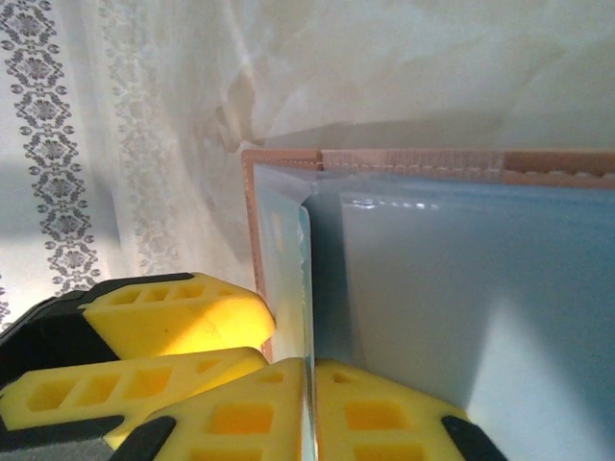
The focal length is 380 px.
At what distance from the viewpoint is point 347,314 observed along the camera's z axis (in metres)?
0.090

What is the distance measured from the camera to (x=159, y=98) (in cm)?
24.2

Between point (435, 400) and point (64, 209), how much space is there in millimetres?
683

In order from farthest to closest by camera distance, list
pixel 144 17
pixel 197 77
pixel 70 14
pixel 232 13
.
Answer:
pixel 70 14, pixel 144 17, pixel 197 77, pixel 232 13

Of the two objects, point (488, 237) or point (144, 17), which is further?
point (144, 17)

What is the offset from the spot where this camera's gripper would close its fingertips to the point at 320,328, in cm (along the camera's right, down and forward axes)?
(0.3, -1.1, 0.6)

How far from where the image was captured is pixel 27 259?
1.925ft

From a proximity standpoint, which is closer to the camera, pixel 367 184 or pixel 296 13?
pixel 367 184

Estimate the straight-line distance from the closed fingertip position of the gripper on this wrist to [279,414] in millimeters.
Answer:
29

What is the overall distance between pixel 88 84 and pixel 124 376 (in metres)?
0.650

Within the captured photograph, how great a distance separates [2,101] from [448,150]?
694 mm

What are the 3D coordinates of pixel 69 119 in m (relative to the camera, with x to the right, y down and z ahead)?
(-0.377, -0.183, 0.593)

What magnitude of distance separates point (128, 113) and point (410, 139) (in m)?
0.341

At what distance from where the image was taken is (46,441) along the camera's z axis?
0.078 metres

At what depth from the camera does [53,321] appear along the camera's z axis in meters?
0.126

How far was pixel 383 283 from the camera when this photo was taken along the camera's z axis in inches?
3.08

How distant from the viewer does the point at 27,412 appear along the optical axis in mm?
87

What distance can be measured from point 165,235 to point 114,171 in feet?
0.854

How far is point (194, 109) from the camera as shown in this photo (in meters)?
0.187

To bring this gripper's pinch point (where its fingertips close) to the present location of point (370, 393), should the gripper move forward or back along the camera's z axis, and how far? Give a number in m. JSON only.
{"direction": "back", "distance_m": 0.021}

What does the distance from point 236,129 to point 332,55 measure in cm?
6.5

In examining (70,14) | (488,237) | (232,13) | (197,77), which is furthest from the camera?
(70,14)

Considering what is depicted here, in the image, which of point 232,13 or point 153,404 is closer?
point 153,404

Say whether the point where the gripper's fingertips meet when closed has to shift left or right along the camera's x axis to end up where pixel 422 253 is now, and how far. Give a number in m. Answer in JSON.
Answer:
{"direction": "right", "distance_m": 0.020}

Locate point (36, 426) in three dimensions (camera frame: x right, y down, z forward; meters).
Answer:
(-0.060, 0.042, 0.082)

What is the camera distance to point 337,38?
0.090 meters

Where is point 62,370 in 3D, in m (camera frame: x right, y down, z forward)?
(-0.065, 0.036, 0.100)
